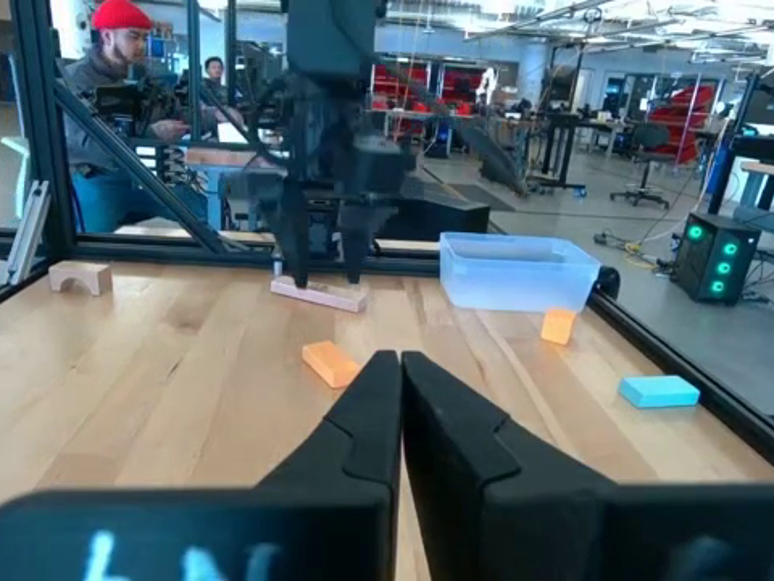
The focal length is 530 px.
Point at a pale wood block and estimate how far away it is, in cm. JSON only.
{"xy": [86, 273], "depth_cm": 62.9}
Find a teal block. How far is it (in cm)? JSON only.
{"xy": [652, 392], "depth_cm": 46.9}
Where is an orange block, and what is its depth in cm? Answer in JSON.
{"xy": [324, 357], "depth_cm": 50.1}
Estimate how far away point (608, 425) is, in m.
0.439
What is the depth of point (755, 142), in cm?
277.4
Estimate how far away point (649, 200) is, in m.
4.379
